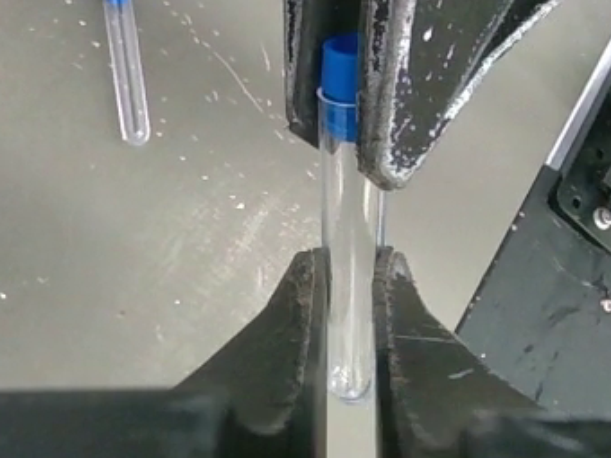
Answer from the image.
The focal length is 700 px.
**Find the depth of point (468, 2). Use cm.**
10.9cm, roughly.

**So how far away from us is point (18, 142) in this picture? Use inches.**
It's about 12.3in away.

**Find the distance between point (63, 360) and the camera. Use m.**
Roughly 0.309m.

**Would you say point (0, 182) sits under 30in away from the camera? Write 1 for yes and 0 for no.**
1

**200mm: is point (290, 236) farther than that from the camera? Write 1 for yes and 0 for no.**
1

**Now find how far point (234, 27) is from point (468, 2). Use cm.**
That's roughly 26.6cm.

